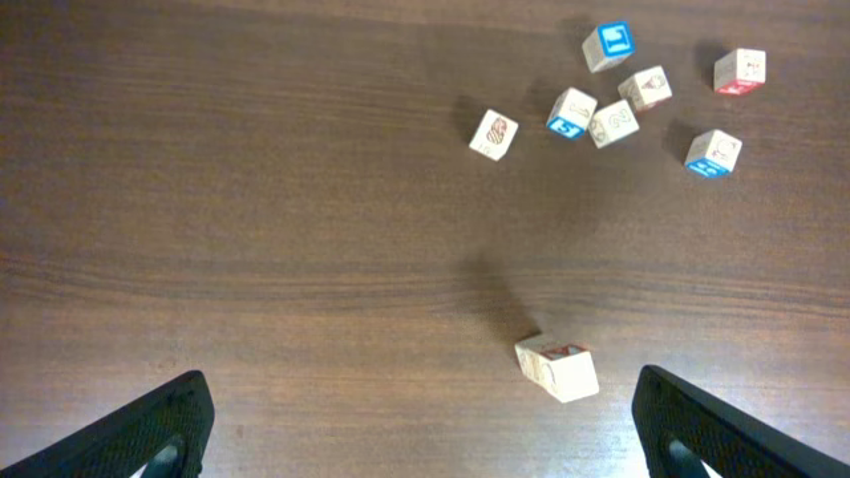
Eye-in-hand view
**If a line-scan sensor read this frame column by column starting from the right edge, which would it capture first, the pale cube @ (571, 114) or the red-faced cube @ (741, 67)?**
the red-faced cube

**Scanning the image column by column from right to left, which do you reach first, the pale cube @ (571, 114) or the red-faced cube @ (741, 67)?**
the red-faced cube

